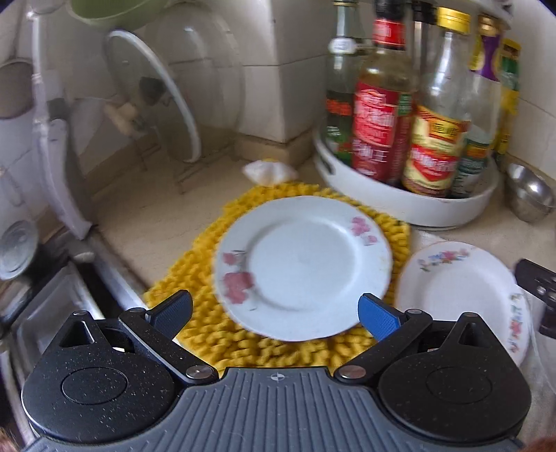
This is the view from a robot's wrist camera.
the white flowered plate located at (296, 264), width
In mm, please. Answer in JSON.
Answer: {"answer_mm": 175}
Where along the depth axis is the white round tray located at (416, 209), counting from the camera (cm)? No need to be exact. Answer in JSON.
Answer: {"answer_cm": 27}
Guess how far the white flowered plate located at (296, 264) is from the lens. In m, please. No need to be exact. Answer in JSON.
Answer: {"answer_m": 0.26}
